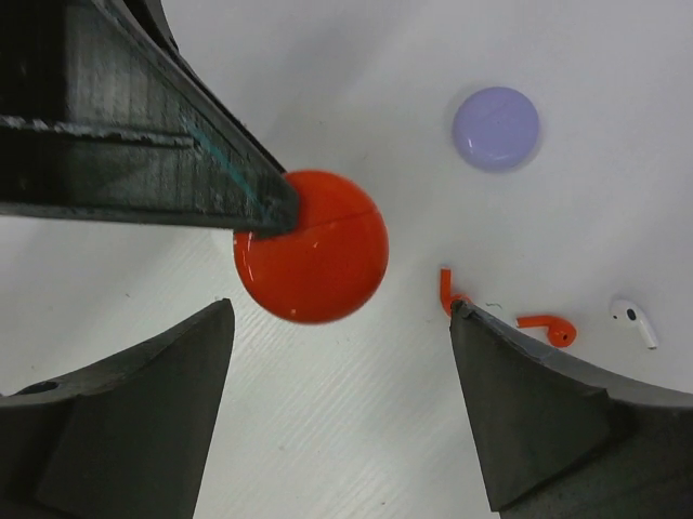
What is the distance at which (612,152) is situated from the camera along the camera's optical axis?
0.808 feet

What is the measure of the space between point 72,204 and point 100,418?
7.2 cm

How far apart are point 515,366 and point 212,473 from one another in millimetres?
247

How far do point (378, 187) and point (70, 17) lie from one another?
0.185 meters

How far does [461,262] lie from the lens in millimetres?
256

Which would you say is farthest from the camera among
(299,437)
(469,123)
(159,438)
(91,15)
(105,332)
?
(105,332)

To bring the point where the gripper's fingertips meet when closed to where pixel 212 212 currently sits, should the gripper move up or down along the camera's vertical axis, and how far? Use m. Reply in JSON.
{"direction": "up", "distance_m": 0.031}

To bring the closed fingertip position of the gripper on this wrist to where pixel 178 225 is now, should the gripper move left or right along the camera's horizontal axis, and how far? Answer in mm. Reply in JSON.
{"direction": "left", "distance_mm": 46}

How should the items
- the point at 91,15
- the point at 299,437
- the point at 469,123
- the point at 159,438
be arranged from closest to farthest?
the point at 159,438 → the point at 91,15 → the point at 469,123 → the point at 299,437

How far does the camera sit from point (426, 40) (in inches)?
10.67

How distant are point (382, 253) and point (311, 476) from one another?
0.628 ft

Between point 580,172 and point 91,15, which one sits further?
point 580,172

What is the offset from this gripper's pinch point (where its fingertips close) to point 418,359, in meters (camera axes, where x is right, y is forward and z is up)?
(0.046, 0.107, -0.043)

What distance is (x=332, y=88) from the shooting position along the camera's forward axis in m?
0.279

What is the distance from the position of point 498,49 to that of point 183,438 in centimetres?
27.4

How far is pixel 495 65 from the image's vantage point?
10.32 inches

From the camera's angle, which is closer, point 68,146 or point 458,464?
point 68,146

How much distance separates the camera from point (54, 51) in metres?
0.112

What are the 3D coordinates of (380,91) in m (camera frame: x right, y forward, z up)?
(0.022, 0.274, 0.110)

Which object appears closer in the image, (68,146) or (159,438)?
(159,438)

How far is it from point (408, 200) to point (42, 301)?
0.272 m

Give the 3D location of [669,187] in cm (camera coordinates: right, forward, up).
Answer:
(18.5, 24.0, 4.2)

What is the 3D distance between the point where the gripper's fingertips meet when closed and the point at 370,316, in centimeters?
11.6

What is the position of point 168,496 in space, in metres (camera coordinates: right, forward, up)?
(-0.040, 0.094, -0.053)

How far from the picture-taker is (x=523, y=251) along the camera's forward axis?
0.822 feet

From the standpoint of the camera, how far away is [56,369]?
11.75 inches

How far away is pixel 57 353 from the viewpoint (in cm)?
29.9
